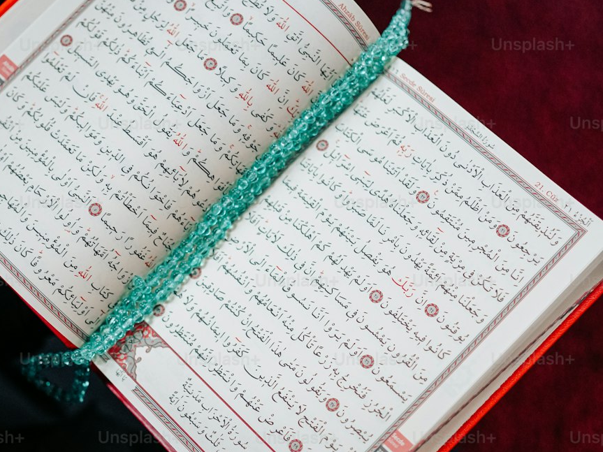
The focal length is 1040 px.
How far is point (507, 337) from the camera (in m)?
0.444
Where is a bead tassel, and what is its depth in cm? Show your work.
Pixel: (225, 212)
Endpoints: (46, 391), (429, 5)
Size in the image = √((429 - 46)² + (391 - 5)²) = 544 px
True size ≈ 24.0 cm
Depth = focal length · true size / size in the image = 1040 · 24.0 / 544 = 45.9 cm
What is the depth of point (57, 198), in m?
0.464
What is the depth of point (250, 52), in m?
0.463
